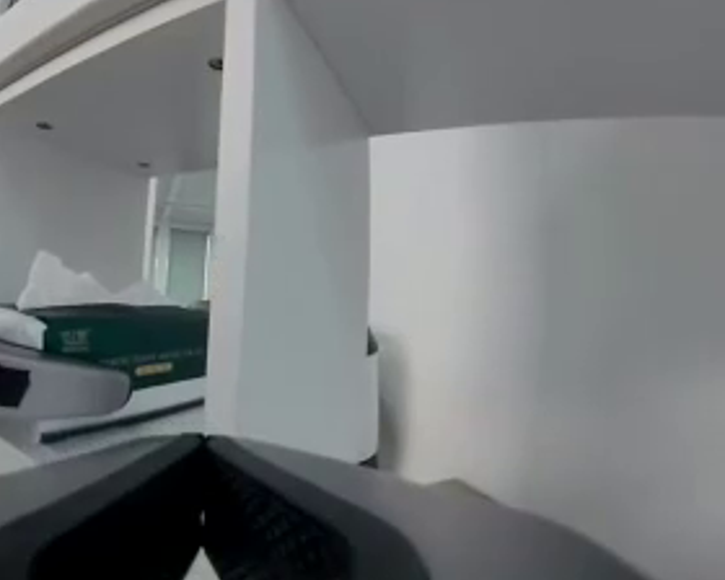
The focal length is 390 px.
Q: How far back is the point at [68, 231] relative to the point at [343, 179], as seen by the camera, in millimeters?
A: 42 mm
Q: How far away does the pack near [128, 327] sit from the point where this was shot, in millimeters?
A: 205 mm
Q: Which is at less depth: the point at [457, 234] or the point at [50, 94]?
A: the point at [50, 94]
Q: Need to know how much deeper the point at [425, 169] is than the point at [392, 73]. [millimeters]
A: 868 mm
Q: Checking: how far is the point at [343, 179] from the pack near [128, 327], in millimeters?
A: 169 mm
